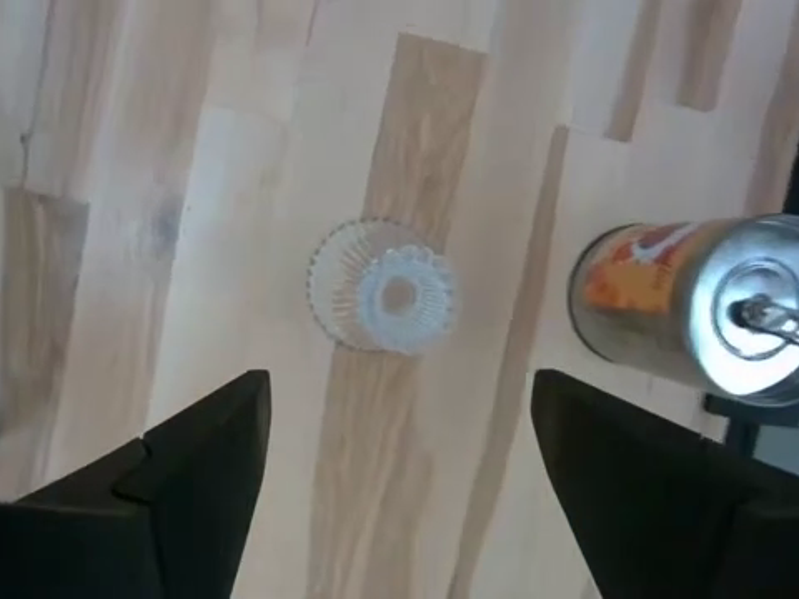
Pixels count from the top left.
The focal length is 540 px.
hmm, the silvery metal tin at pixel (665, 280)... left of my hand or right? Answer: Right
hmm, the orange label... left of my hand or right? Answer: Right
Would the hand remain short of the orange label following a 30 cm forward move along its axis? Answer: No
